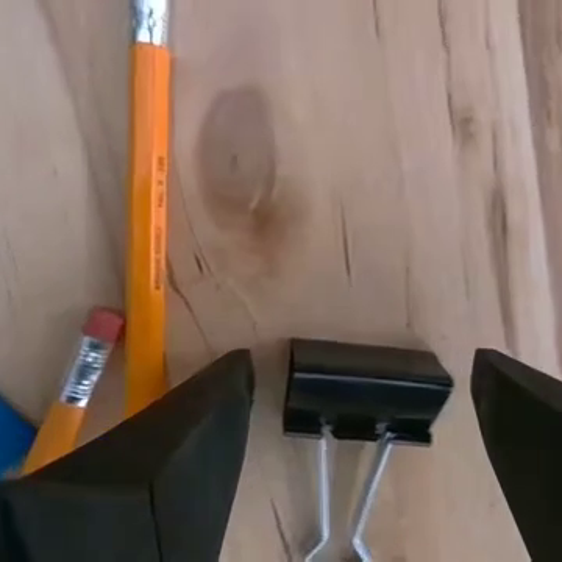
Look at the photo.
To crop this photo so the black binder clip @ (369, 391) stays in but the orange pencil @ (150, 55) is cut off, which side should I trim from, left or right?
left
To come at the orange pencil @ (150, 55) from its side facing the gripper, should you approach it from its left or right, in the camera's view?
right
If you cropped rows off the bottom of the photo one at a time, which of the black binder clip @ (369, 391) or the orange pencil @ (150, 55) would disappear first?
the black binder clip
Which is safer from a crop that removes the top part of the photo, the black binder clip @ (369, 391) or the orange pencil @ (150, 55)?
the black binder clip
